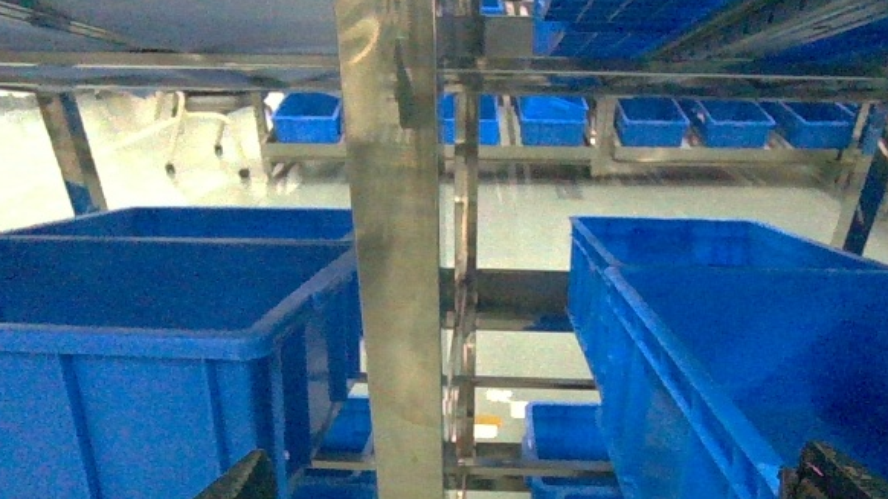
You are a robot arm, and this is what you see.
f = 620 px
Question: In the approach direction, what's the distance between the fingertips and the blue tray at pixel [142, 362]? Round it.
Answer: About 27 cm.

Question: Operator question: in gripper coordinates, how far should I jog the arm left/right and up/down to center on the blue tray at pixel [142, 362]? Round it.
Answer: Left 24 cm / down 16 cm.

